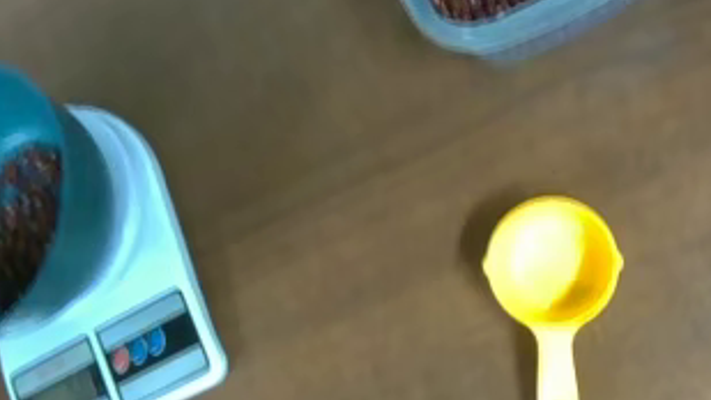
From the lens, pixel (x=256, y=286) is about 0.468 meters away.
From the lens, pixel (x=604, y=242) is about 0.368 meters away.
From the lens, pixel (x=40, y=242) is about 0.482 meters away.
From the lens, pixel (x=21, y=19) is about 0.603 meters away.
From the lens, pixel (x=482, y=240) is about 0.422 meters away.
